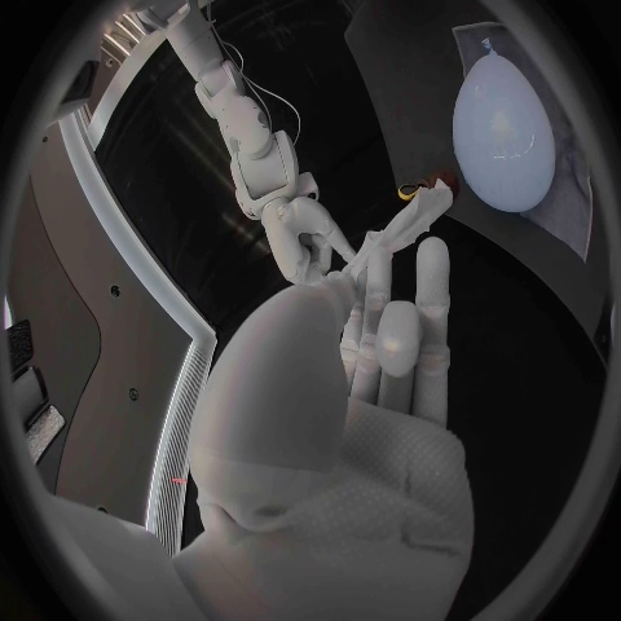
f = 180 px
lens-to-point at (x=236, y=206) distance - 1027 millimeters
